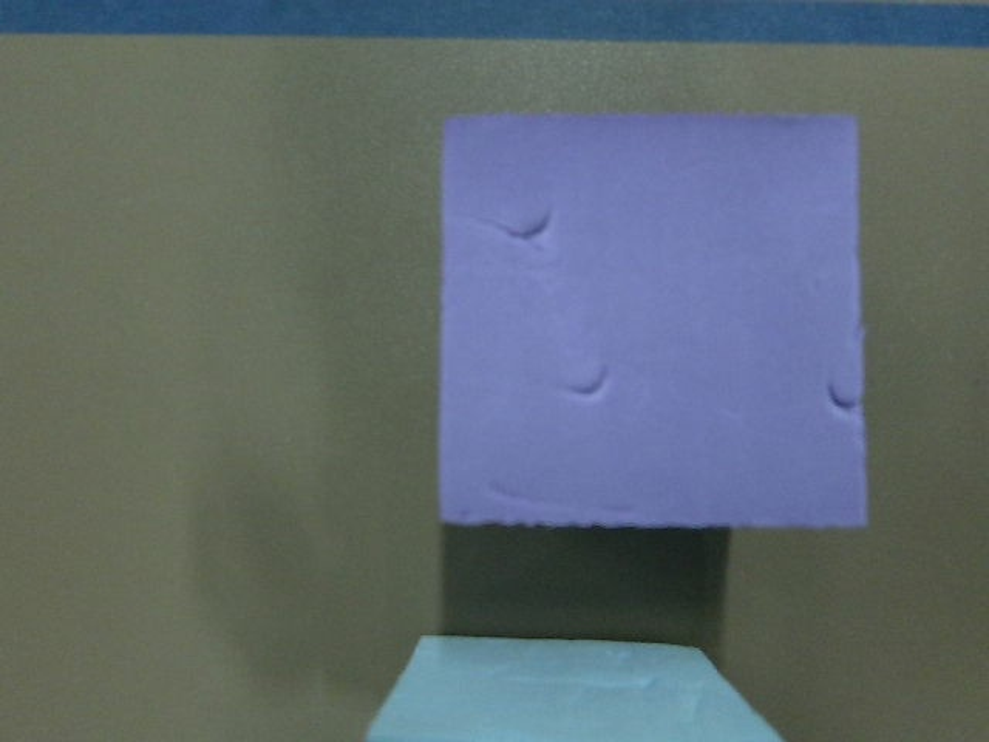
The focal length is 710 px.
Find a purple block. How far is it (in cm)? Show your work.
Location: (654, 320)
Opposite edges: (442, 320), (859, 320)
Apparent size = 859 - 442 = 417 px
Real size ≈ 6.0 cm
Depth = focal length · real size / apparent size = 710 · 6.0 / 417 = 10.2 cm
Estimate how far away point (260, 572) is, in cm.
16.4
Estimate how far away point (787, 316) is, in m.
0.10
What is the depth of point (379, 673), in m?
0.16
